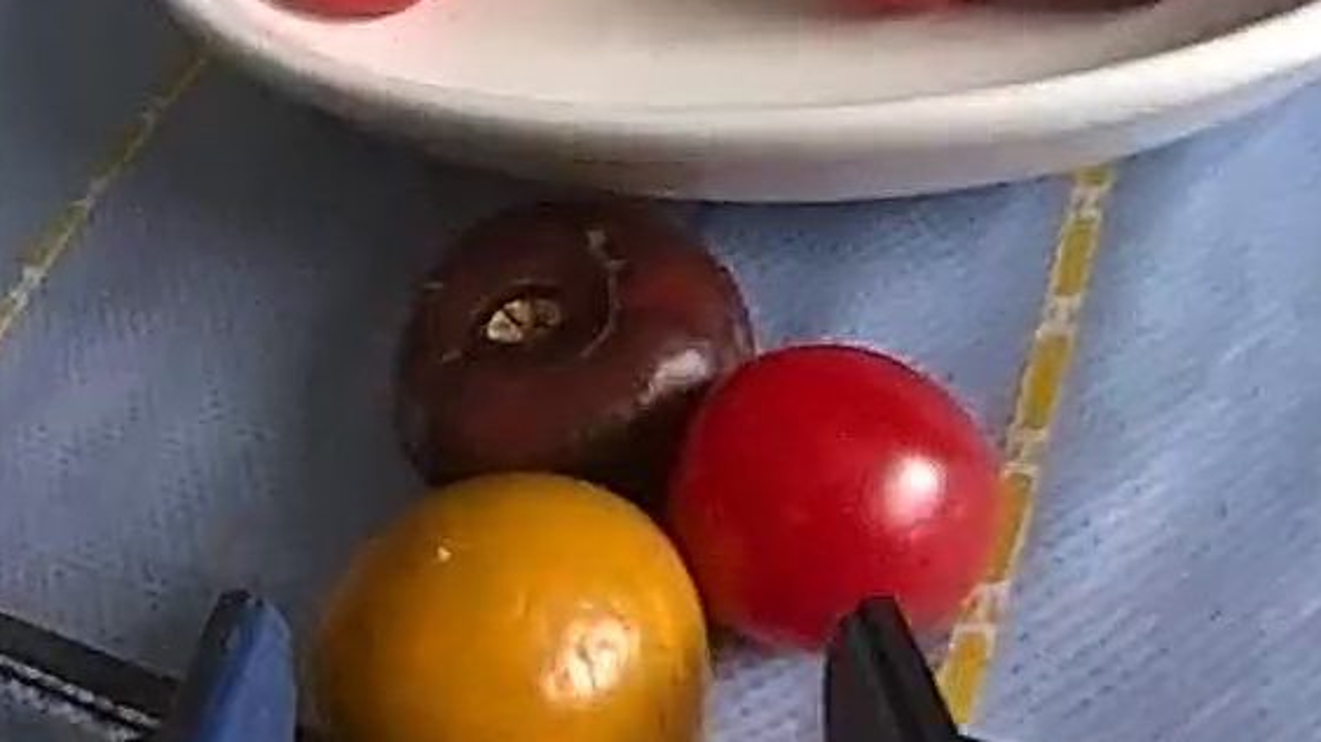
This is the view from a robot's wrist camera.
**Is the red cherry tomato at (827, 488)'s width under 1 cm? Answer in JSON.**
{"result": false}

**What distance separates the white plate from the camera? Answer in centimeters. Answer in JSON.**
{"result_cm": 21.0}

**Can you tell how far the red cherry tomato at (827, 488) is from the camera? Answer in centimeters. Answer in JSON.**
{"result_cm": 13.3}

